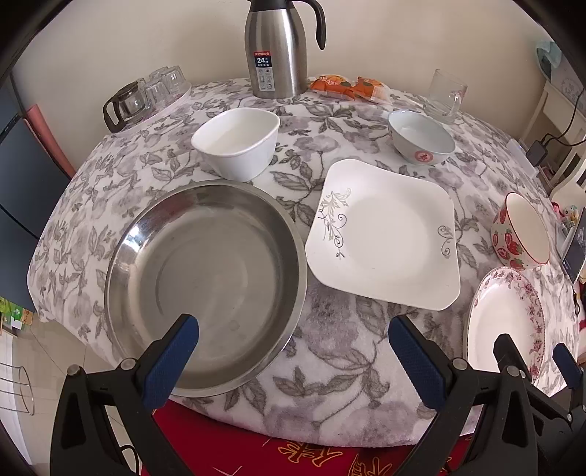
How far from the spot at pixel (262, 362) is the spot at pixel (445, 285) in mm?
about 189 mm

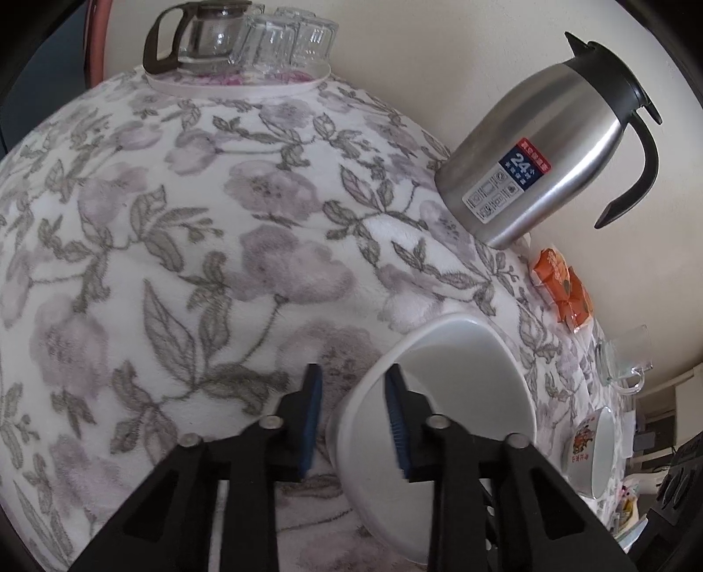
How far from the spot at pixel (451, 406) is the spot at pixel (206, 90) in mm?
about 367 mm

